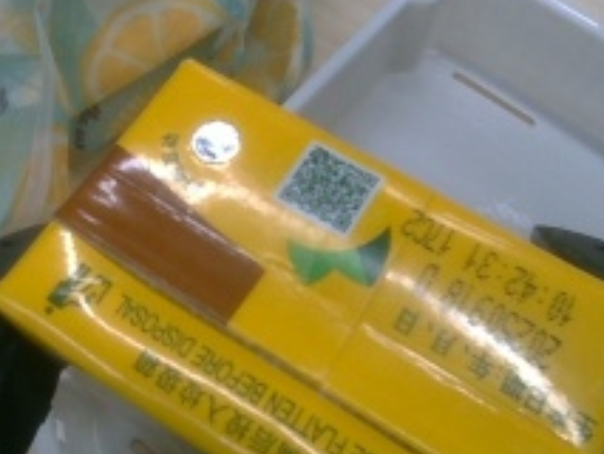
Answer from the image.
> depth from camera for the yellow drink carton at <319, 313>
About 7.0 centimeters.
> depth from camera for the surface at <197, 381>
About 6.6 centimeters.
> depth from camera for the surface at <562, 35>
About 21.7 centimeters.
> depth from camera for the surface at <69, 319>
About 6.8 centimeters.
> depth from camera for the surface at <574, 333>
About 7.2 centimeters.
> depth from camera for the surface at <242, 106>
About 8.0 centimeters.
